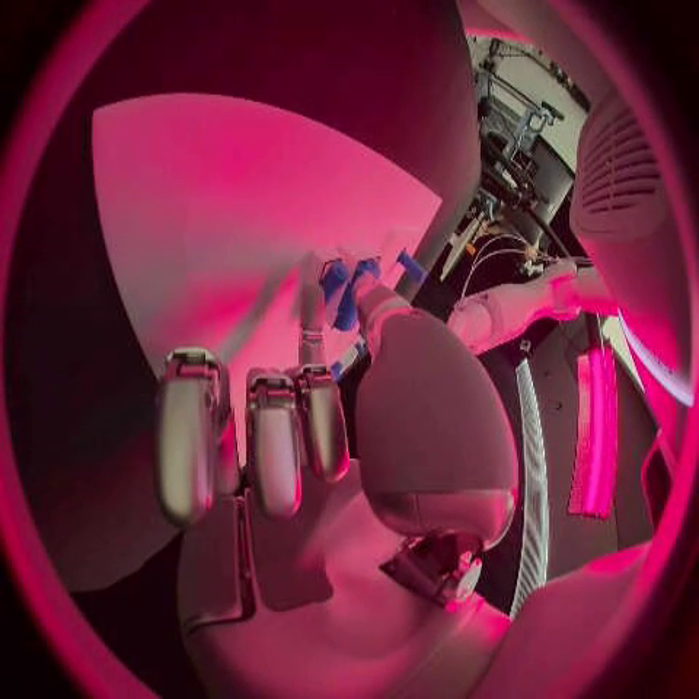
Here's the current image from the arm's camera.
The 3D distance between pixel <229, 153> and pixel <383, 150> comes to 0.112 m.
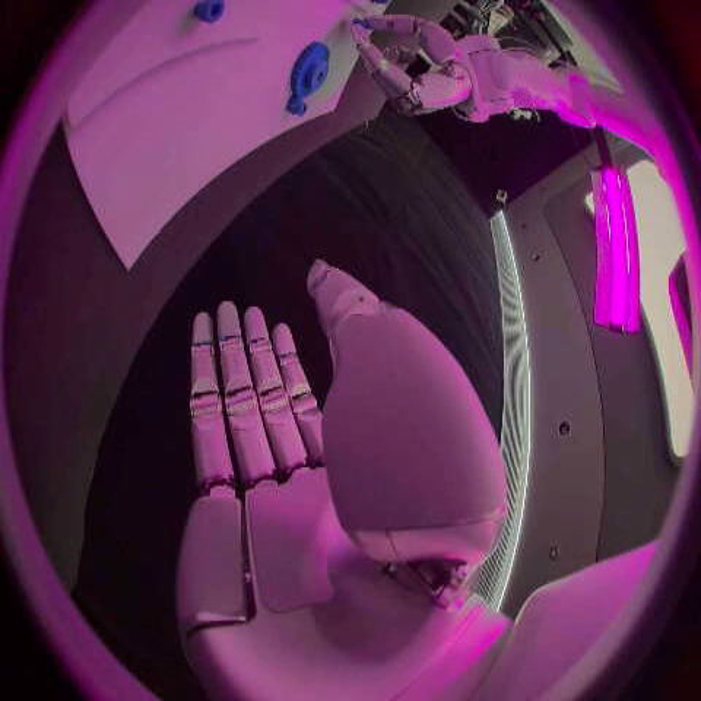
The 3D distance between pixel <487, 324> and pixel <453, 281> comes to 0.524 m.
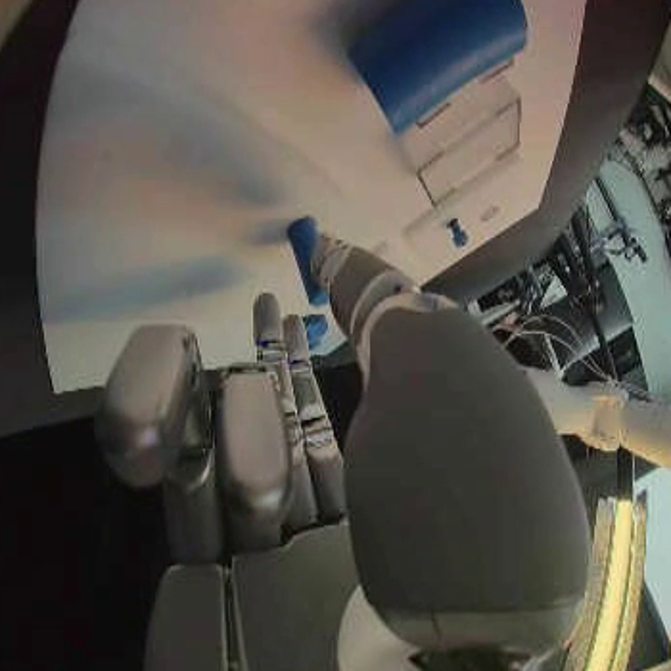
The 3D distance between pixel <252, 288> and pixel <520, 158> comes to 0.232 m.
